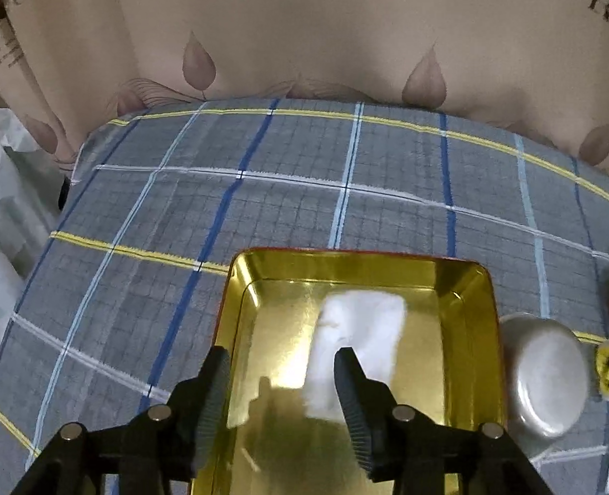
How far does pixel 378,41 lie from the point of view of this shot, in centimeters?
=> ~27.2 cm.
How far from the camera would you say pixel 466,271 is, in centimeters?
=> ~19.0 cm.
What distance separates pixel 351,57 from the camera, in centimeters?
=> ~29.8 cm.
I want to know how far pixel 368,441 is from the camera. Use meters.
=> ~0.068 m.
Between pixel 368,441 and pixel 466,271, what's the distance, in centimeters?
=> ~15.8 cm.
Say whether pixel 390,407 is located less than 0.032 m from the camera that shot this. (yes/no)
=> No.
